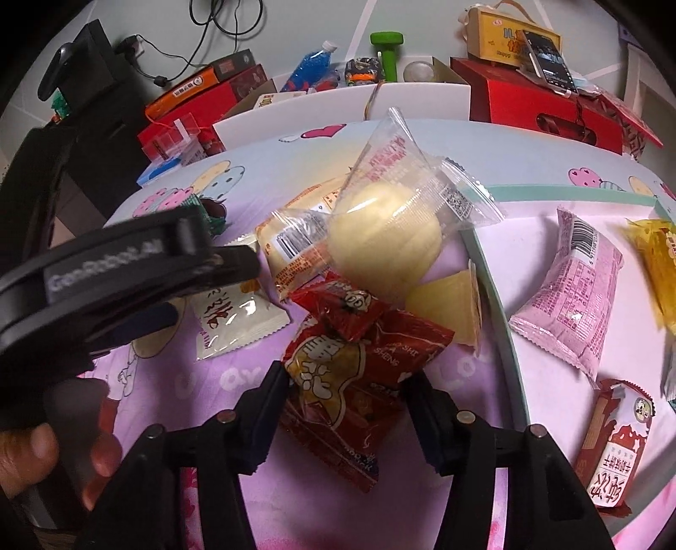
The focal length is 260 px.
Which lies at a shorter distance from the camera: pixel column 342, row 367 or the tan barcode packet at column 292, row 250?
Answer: pixel column 342, row 367
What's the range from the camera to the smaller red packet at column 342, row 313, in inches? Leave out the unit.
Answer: 3.9
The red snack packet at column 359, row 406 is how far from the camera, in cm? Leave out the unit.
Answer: 9.7
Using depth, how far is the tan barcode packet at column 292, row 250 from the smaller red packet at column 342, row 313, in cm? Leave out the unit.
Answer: 7.1
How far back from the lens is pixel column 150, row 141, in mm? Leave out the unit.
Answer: 358
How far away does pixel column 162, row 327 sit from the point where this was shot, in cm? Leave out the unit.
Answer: 15.7
